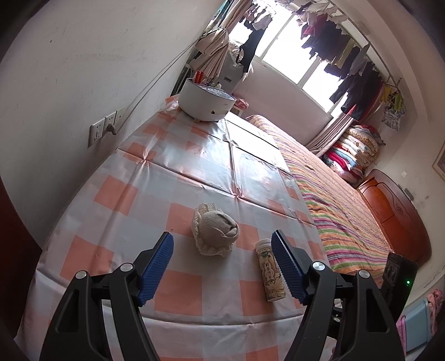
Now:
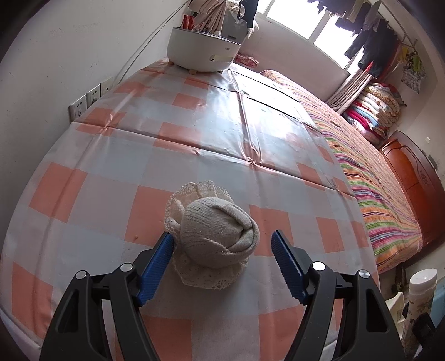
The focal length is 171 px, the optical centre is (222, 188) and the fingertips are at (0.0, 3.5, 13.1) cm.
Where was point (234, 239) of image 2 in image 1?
[227, 230]
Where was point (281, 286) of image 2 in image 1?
[252, 267]
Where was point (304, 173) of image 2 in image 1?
[272, 206]
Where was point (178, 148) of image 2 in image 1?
[192, 183]
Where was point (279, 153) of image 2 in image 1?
[255, 191]
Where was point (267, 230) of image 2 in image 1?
[243, 235]
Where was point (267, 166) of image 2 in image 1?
[245, 199]
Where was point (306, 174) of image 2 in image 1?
[273, 206]
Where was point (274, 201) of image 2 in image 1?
[249, 220]
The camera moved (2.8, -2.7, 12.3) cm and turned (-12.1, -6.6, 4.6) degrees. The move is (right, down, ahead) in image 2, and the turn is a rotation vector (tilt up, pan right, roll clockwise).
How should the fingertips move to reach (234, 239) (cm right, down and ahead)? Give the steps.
Match in image 1: (227, 230)
Lens distortion: small
With the camera's turn undone = (227, 230) rotated by (12.1, 6.6, -4.6) degrees = (248, 192)
Shift in y = 192 - 239 = -47 px
Pixels from centre = 192 - 188 = 4 px
Depth = (focal length * move down - pixels from centre * move ahead) / shift = (171 * (-2.7) - 4 * 12.3) / (-47) = (-461.7 - 49.2) / (-47) = -510.9 / (-47) = 10.9 cm
Right of the camera = (x - centre x) * depth / focal length = (234 - 222) * 10.9 / 171 = 0.8 cm
Down from the camera = (y - centre y) * depth / focal length = (239 - 188) * 10.9 / 171 = 3.3 cm
Offset = (right, down, depth) - fingertips = (0.8, 3.3, 10.9) - (0.0, 3.5, 13.1) = (0.8, -0.2, -2.2) cm
Would the fingertips close on that exact spot? yes
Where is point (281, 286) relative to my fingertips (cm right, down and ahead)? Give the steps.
Match in image 1: (252, 267)
Lens distortion: too large to triangulate
Depth by eye ≈ 13.7 cm
Right of the camera ≈ 5.7 cm
Down from the camera ≈ 9.4 cm
Offset = (right, down, depth) - fingertips = (5.7, 9.4, 13.7) - (0.0, 3.5, 13.1) = (5.7, 5.9, 0.6) cm
Would the fingertips close on that exact spot? no
